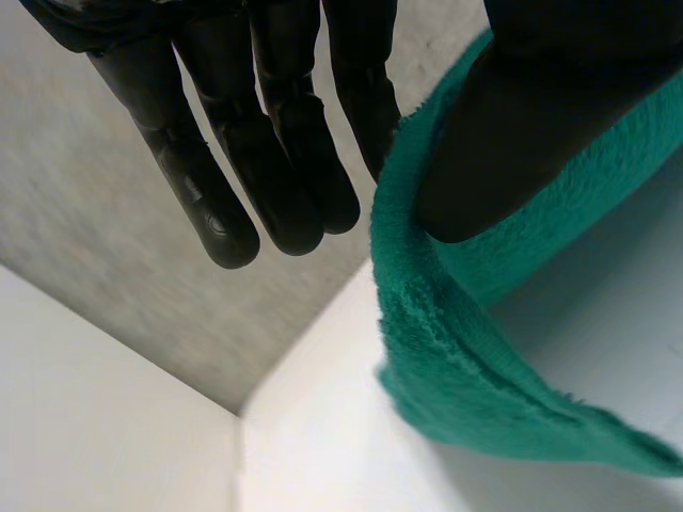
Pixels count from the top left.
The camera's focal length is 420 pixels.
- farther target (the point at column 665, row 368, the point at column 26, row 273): The point at column 26, row 273.
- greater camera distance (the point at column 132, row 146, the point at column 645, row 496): The point at column 132, row 146.
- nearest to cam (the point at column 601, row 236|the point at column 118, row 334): The point at column 601, row 236.
